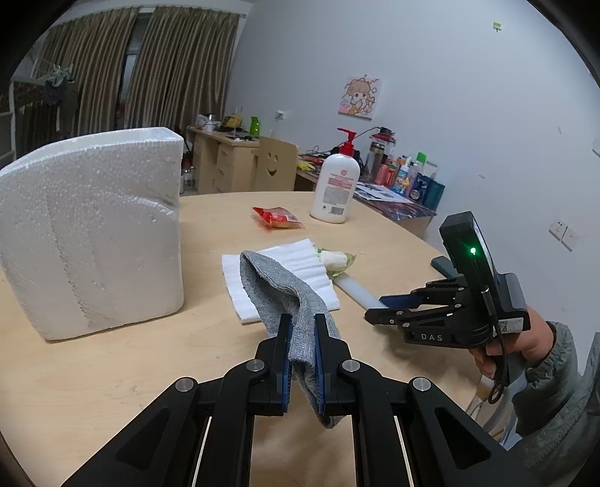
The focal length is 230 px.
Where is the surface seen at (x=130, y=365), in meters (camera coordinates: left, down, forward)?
(0.141, 0.086, 0.137)

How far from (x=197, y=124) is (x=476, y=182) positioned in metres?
2.94

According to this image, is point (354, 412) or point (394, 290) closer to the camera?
point (354, 412)

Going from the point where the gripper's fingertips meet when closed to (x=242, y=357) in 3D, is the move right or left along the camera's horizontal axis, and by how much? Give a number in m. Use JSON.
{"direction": "left", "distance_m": 0.050}

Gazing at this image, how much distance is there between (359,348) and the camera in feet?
0.71

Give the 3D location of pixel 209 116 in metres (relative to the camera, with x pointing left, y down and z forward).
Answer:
(1.259, -1.975, 2.521)

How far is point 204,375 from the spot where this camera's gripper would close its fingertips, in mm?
98

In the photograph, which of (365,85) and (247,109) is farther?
(247,109)

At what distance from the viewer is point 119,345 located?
14.6 cm

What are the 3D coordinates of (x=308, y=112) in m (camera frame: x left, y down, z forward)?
(-0.054, -1.186, 1.568)

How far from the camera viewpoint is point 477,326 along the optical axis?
5.51 inches

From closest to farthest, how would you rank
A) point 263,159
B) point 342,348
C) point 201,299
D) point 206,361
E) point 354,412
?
point 354,412 → point 342,348 → point 206,361 → point 201,299 → point 263,159

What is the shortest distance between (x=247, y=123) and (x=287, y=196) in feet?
7.73

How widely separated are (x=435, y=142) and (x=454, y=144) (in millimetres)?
106

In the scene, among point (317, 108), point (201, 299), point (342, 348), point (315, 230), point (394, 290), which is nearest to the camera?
point (342, 348)

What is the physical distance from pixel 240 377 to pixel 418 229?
3.538ft

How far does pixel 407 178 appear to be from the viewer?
40.02 inches

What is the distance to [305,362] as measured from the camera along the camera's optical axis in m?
0.10

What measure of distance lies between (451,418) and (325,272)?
0.747 feet

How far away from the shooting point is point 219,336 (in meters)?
0.19

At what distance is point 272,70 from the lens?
1.80 m

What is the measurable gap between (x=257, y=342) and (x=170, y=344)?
8.0cm

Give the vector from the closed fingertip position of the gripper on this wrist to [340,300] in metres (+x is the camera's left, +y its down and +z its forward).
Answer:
(-0.047, 0.013, 0.147)

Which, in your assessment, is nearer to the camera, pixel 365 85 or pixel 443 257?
pixel 443 257

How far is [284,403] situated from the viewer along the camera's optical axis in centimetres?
6.6

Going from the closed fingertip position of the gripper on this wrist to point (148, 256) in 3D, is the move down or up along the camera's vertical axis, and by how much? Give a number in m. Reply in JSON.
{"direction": "up", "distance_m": 0.038}

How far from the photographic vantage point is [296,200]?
1.829 feet
